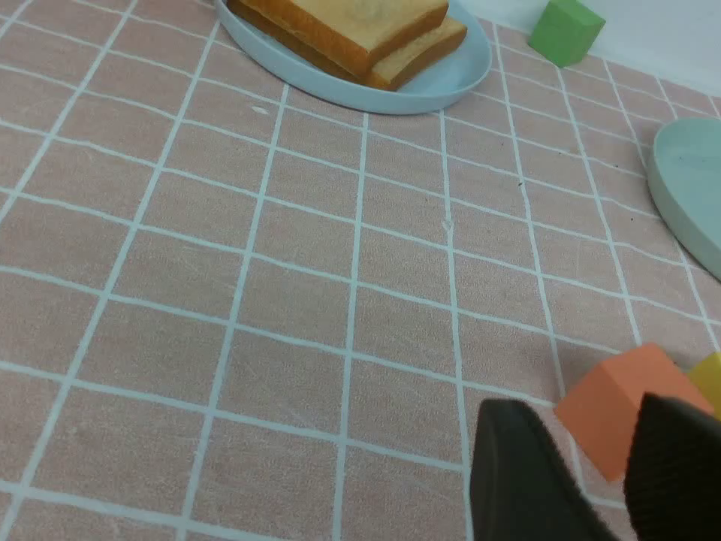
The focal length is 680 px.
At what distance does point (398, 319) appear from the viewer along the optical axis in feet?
1.005

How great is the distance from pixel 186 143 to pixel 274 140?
0.163 ft

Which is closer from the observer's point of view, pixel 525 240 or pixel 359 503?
pixel 359 503

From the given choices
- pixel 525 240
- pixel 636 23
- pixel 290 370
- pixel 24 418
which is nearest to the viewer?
pixel 24 418

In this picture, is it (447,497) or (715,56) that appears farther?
(715,56)

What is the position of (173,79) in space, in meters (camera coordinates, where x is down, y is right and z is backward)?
(-0.106, -0.104, -0.372)

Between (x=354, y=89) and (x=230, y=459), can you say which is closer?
(x=230, y=459)

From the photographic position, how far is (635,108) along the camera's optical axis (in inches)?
21.36

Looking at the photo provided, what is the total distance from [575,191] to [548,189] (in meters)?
0.021

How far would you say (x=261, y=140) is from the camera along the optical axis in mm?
362

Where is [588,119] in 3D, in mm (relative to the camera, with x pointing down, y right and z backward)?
(-110, 165, -507)

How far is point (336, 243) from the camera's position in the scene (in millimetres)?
327

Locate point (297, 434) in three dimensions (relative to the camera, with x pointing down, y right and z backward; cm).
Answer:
(6.0, -2.3, -24.7)

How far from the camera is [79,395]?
0.747 feet

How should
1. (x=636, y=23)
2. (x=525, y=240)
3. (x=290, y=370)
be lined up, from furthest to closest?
1. (x=636, y=23)
2. (x=525, y=240)
3. (x=290, y=370)

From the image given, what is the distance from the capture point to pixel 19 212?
272 millimetres

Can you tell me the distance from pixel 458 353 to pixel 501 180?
0.151 meters

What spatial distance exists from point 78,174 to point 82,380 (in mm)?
109

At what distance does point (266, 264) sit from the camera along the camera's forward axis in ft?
0.988

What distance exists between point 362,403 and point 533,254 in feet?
0.513

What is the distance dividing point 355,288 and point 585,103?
0.996 feet

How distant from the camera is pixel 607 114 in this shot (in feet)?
1.712

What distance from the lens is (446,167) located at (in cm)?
40.5
